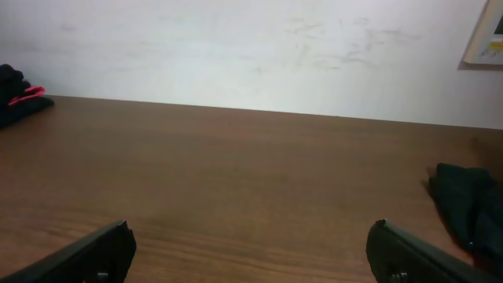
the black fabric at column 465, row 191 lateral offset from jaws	28.6 cm right
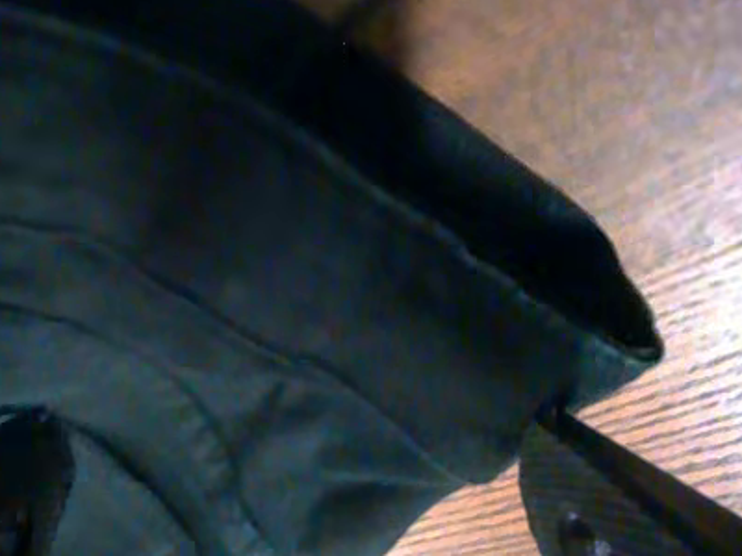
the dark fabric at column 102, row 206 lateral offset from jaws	4.2 cm left
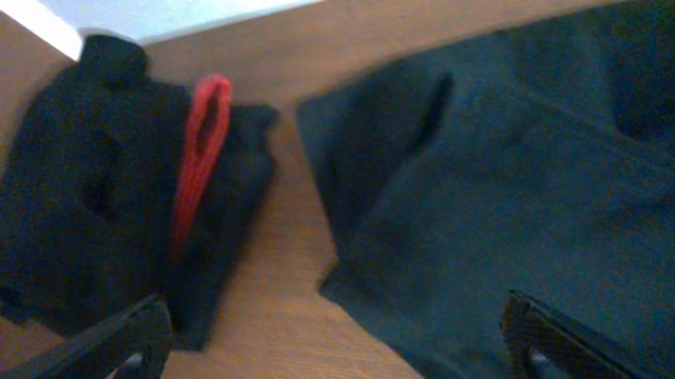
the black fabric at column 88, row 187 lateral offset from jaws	15.1 cm left
